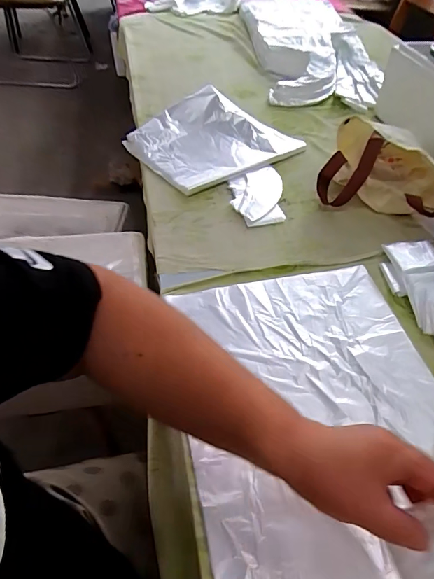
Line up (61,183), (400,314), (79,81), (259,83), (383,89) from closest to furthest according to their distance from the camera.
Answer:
(400,314), (383,89), (259,83), (61,183), (79,81)

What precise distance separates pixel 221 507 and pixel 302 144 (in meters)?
0.75

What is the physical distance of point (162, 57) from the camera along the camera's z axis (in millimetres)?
1203

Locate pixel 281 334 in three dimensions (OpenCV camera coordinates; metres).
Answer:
(0.088, 0.061, 0.528)

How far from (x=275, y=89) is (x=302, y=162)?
313mm

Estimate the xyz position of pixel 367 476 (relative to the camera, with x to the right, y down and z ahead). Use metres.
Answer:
(0.104, 0.129, 0.260)

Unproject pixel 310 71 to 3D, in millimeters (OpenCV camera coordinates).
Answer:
(254, -579, 1099)

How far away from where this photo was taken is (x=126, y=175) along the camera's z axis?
1.74 metres

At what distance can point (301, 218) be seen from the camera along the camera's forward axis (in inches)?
28.10

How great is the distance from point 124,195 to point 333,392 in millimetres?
1576

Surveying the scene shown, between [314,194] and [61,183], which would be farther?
[61,183]

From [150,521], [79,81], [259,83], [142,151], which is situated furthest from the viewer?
[79,81]

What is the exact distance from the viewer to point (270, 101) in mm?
1044

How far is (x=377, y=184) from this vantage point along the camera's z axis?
666mm

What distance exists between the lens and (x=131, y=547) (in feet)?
1.43

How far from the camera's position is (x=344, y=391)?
468 mm

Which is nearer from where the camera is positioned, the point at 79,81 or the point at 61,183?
the point at 61,183

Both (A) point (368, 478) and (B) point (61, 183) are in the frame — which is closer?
(A) point (368, 478)

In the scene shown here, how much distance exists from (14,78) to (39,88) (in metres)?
0.29

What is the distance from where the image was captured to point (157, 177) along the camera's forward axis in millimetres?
804

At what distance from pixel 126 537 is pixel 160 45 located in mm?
1251

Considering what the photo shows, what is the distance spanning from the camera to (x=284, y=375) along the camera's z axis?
19.08 inches

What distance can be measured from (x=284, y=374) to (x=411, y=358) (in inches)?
6.75
